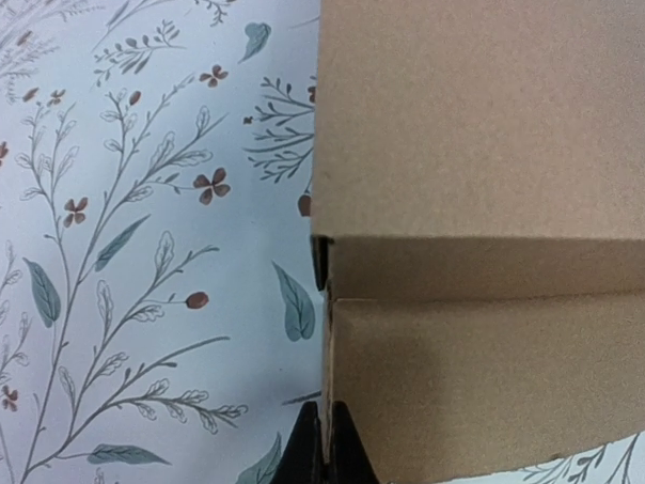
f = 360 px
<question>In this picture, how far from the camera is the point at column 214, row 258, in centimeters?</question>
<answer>12 centimeters.</answer>
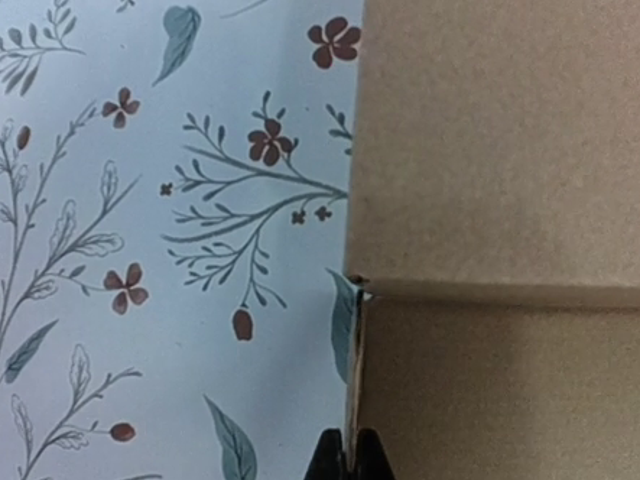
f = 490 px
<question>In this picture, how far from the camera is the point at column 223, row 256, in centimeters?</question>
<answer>13 centimeters.</answer>
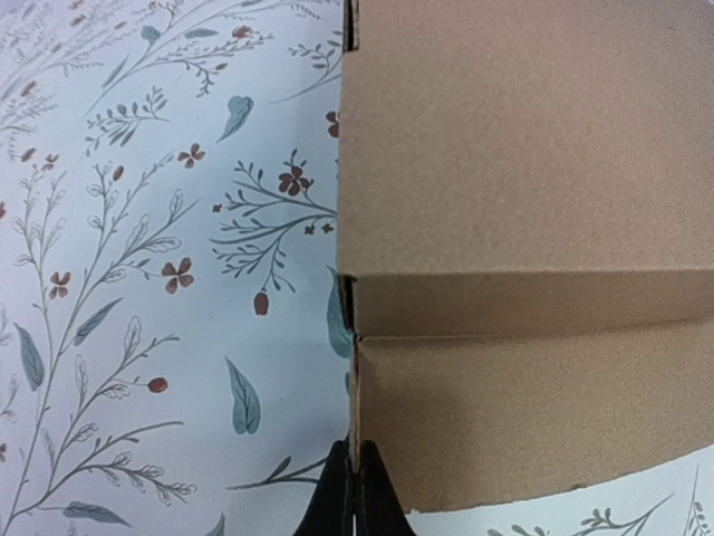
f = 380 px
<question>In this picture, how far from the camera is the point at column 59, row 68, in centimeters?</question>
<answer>18 centimeters.</answer>
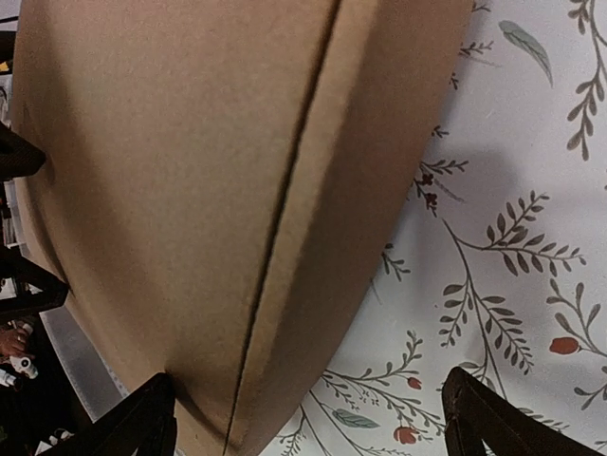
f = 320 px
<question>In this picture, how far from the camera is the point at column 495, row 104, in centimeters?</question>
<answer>8 centimeters.</answer>
